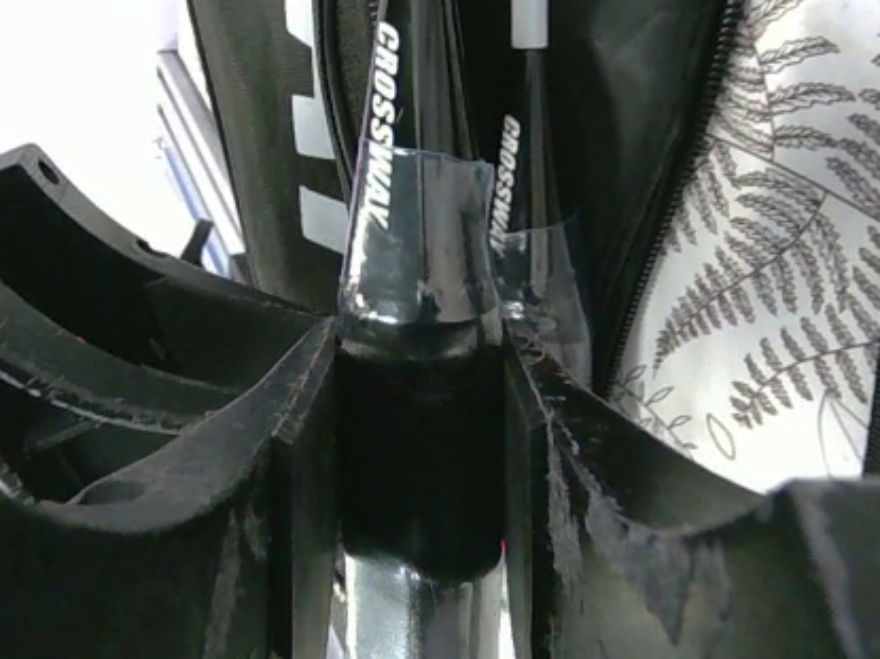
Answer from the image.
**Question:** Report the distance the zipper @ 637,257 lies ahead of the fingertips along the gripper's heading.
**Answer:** 24 millimetres.

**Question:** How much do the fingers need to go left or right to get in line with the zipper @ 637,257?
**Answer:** Right 45 millimetres.

